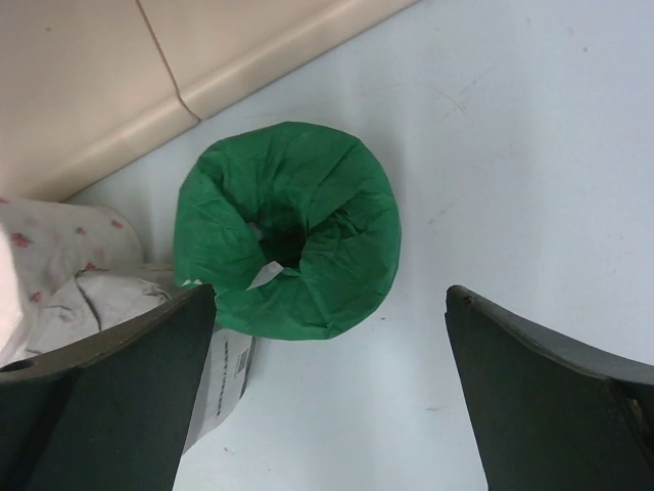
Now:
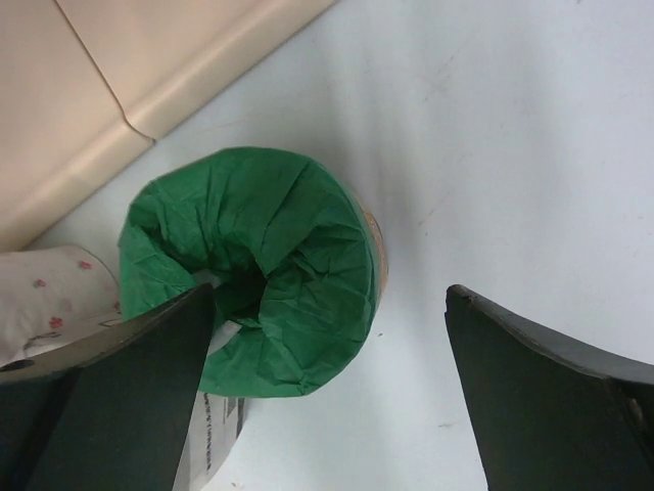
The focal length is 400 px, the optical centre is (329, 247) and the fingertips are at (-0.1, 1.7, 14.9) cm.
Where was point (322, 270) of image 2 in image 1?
[361, 227]
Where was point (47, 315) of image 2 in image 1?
[85, 259]
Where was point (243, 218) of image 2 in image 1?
[297, 179]
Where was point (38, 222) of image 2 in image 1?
[81, 179]
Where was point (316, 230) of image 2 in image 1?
[359, 194]
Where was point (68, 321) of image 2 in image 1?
[101, 268]
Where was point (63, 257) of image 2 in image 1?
[99, 214]
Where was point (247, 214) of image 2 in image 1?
[301, 176]
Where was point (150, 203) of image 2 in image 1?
[216, 157]
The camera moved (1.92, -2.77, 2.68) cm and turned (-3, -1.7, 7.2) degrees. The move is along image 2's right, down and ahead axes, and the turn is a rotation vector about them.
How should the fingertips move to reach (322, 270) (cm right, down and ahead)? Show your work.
Same point in image 1: (361, 227)
Lens distortion: small
Without the rotation = (361, 227) rotated by (3, 1.7, -7.2) degrees = (369, 201)
Shift in y = 201 - 270 = -69 px
Pixels from centre = 201 - 247 = -46 px
Depth = (focal length · move down - pixels from centre · move ahead) / shift = (400 · (-2.77) - (-46) · 2.68) / (-69) = (-1108 - (-123.28)) / (-69) = -984.72 / (-69) = 14.3 cm
Right of the camera = (x - centre x) · depth / focal length = (322 - 329) · 14.3 / 400 = -0.3 cm
Down from the camera = (y - centre y) · depth / focal length = (270 - 247) · 14.3 / 400 = 0.8 cm
Offset = (right, down, depth) - fingertips = (-0.3, 0.8, 14.3) - (-0.1, 1.7, 14.9) = (-0.2, -0.9, -0.6) cm
Between the fingers? maybe
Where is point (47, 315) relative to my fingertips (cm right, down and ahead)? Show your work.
Same point in image 1: (85, 259)
Lens distortion: small
Without the rotation = (85, 259) rotated by (3, 1.7, -7.2) degrees = (104, 267)
Shift in x = 104 - 47 = 57 px
Pixels from centre = 104 - 329 = -225 px
Depth = (focal length · move right - pixels from centre · move ahead) / shift = (400 · 1.92 - (-225) · 2.68) / 57 = (768 - (-603)) / 57 = 1371 / 57 = 24.1 cm
Right of the camera ≈ -17.3 cm
Down from the camera ≈ 4.2 cm
Offset = (right, down, depth) - fingertips = (-17.3, 4.2, 24.1) - (-0.1, 1.7, 14.9) = (-17.2, 2.5, 9.2) cm
Between the fingers? no
